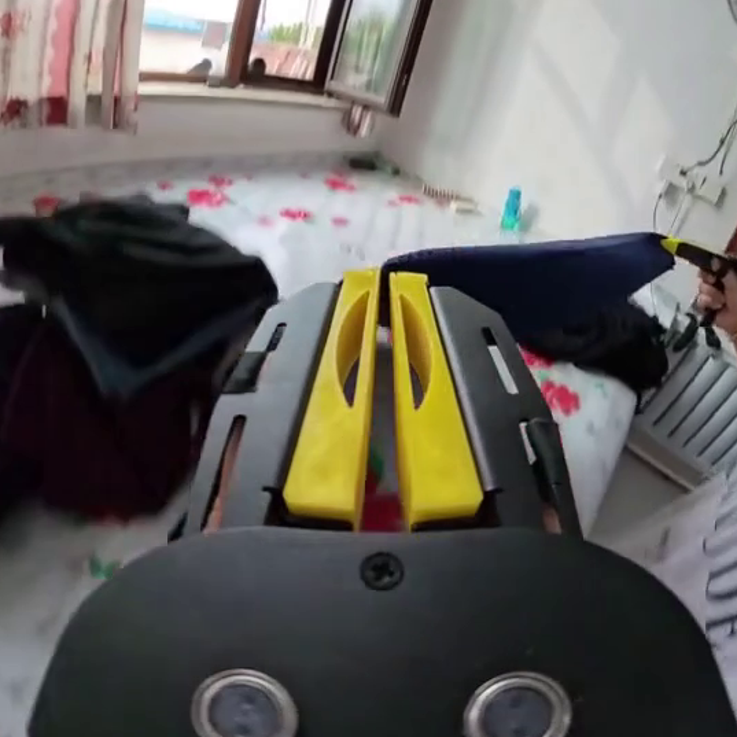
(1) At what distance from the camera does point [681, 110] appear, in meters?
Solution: 1.337m
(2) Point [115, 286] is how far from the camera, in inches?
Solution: 24.1in
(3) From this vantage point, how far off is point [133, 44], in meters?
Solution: 1.124m
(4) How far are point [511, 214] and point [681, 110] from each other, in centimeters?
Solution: 122.1cm
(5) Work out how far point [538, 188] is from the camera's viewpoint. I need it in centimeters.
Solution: 206.9cm
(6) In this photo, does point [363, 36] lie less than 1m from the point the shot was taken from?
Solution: Nope
